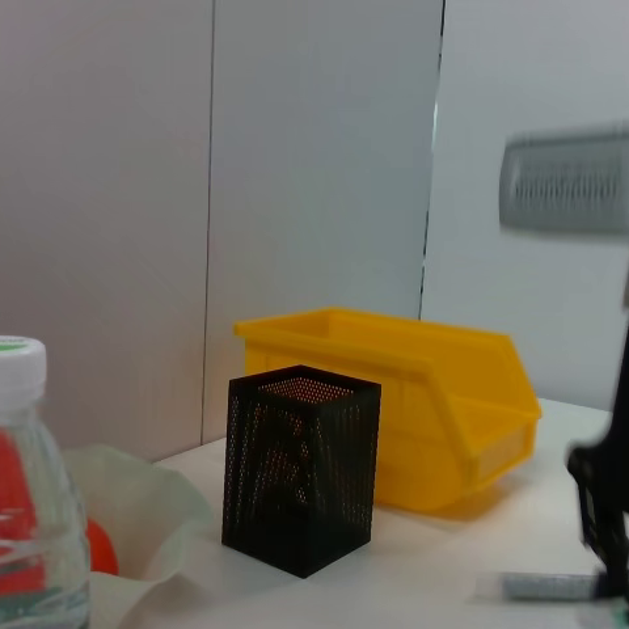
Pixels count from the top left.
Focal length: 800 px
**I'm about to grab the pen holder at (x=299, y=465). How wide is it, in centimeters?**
About 9.7cm

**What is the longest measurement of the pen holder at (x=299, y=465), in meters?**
About 0.139m

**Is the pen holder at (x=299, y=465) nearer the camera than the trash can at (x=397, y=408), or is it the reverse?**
The pen holder

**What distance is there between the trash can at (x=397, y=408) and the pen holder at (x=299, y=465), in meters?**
About 0.120m

